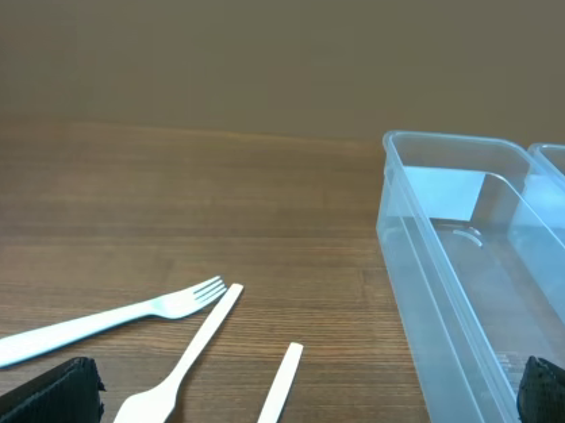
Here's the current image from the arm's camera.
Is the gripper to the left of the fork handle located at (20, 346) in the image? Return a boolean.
false
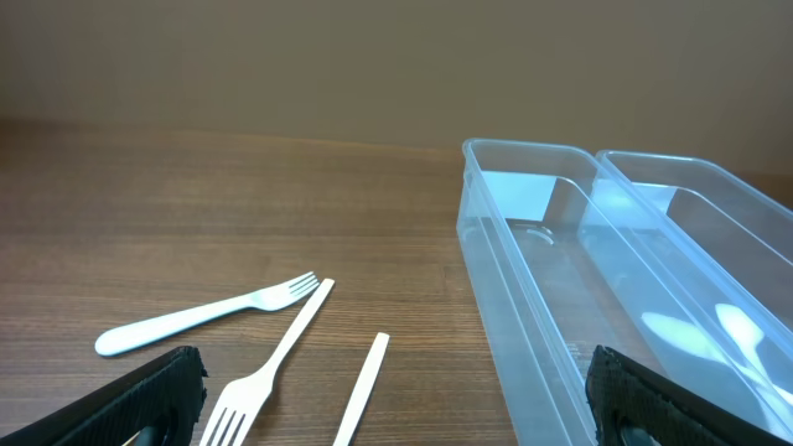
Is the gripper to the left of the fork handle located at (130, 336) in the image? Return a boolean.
false
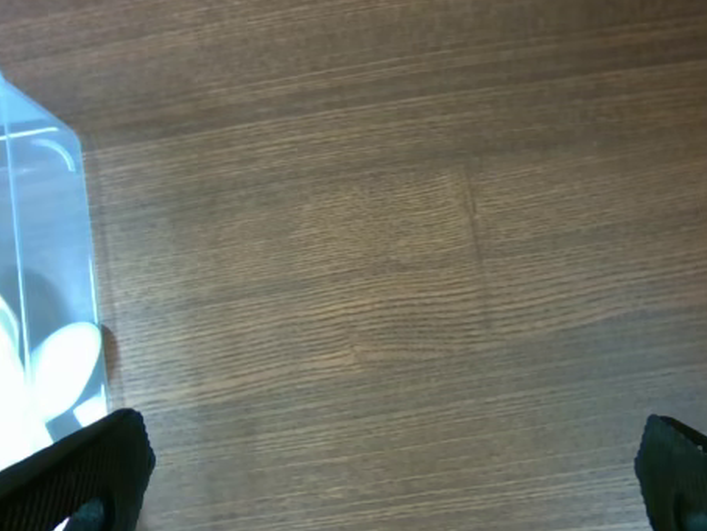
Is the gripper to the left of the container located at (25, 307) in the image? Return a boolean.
false
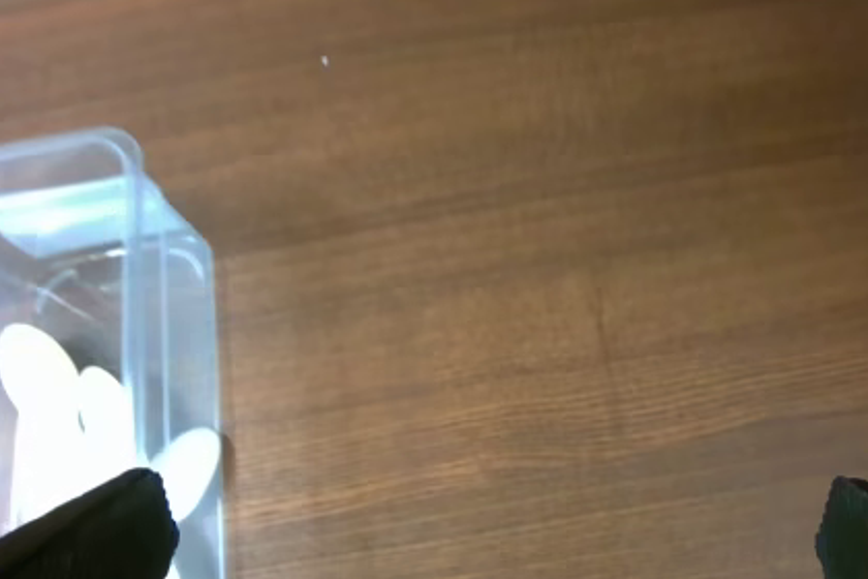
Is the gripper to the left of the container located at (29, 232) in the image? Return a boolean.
false
